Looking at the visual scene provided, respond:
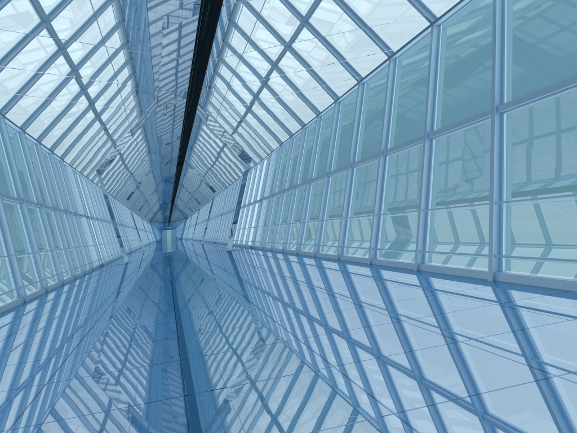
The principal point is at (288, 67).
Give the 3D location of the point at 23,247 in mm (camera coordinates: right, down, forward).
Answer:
(-12143, 8234, 21898)

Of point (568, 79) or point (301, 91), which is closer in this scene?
point (568, 79)

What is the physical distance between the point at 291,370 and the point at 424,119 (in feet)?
124

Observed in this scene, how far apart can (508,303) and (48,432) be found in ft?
13.3

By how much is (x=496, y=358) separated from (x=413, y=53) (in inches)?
1650

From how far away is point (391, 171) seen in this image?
111 feet

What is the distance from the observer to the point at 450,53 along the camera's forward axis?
45432mm

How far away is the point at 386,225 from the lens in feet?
102

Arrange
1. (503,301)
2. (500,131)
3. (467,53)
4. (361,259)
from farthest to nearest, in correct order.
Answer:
(467,53), (361,259), (500,131), (503,301)

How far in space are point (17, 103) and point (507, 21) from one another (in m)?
48.3

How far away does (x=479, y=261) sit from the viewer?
36.8m

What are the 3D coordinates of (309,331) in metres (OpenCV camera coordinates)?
(0.19, 2.45, 4.43)

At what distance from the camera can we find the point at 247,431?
241cm

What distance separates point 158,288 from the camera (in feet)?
31.3

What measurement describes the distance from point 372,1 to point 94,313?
6.28m

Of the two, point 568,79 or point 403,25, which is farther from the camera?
point 403,25

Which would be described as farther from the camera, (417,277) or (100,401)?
(417,277)

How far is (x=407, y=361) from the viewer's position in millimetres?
3239

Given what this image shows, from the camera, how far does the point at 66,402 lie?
3171 mm

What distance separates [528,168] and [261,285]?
41.5 m

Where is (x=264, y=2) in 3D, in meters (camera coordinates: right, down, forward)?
(-0.31, -0.83, 6.08)

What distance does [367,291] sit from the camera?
6.38 meters

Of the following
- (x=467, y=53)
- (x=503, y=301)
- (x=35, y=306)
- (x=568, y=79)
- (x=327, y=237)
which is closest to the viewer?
(x=503, y=301)
